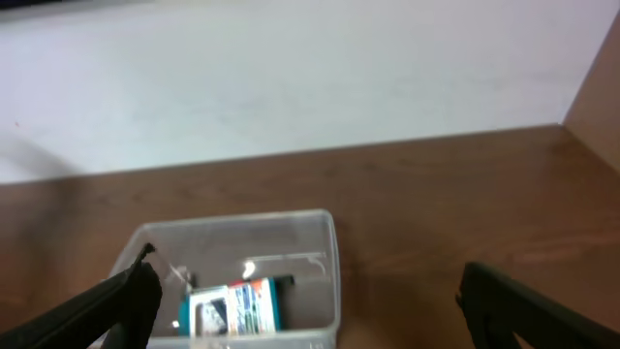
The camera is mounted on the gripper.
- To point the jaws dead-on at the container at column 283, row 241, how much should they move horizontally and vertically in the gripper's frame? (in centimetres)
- You'd move 4.2 cm left and 24.8 cm down.
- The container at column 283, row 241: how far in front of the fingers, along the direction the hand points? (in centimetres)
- 35.4 cm ahead.
